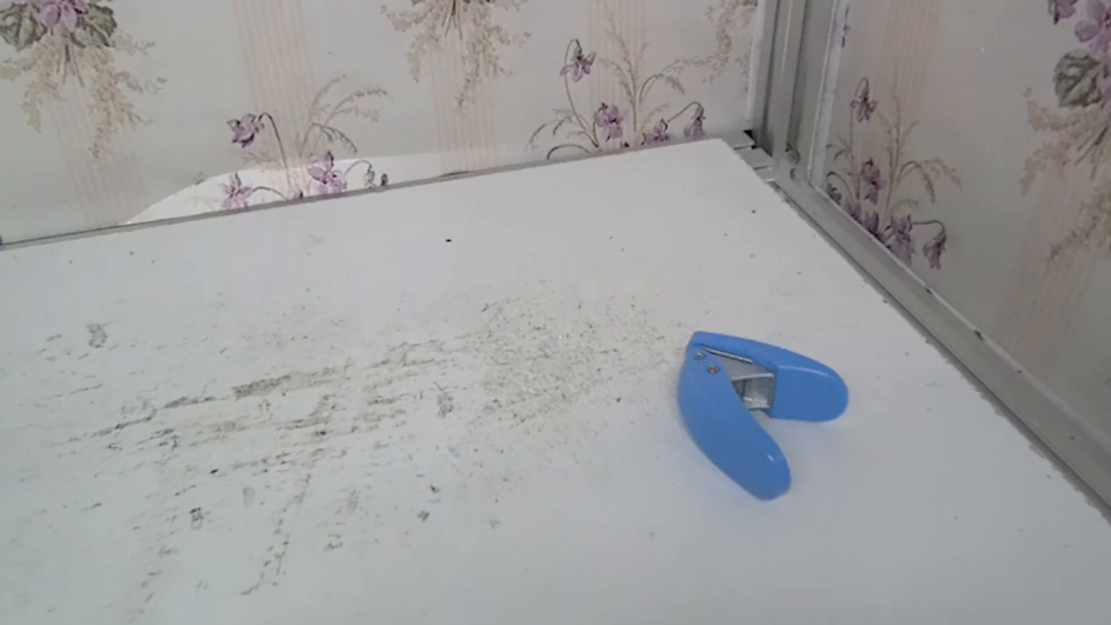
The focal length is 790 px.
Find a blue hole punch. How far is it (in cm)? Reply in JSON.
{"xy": [738, 374], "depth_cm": 30.1}
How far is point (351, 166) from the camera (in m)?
0.523
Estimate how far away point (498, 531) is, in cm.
27.2
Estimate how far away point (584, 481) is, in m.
0.289
